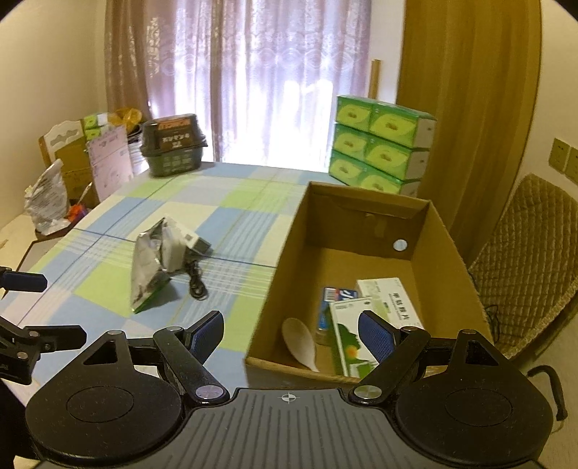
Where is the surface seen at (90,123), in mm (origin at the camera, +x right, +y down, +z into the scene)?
(-1160, -740, 1135)

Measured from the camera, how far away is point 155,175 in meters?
0.749

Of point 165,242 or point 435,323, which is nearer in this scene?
point 435,323

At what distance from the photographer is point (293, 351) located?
30.9cm

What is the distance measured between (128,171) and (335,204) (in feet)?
4.804

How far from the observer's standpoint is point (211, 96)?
55.39 inches

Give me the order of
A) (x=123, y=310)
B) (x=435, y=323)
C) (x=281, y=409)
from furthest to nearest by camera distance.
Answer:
1. (x=123, y=310)
2. (x=435, y=323)
3. (x=281, y=409)

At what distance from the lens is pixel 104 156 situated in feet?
3.631

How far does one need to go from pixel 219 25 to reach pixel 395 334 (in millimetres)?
1751

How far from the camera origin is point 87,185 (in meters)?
1.055

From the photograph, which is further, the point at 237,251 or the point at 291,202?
the point at 291,202

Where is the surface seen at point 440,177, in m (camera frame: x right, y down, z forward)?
(0.490, -0.230, 0.744)

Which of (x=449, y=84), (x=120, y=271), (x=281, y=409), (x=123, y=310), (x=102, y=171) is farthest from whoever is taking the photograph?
(x=102, y=171)

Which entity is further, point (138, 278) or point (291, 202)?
point (291, 202)

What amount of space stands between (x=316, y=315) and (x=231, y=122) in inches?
59.93

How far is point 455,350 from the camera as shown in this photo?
0.069 meters

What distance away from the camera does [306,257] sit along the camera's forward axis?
1.567ft

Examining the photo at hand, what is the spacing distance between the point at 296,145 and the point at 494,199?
120.0cm

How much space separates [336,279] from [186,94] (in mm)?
1587

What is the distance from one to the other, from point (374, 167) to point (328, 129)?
1004 mm

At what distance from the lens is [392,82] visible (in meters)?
0.685

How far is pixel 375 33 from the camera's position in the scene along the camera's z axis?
38.76 inches

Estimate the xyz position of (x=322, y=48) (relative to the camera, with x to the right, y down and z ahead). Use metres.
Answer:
(0.194, -1.135, 1.202)
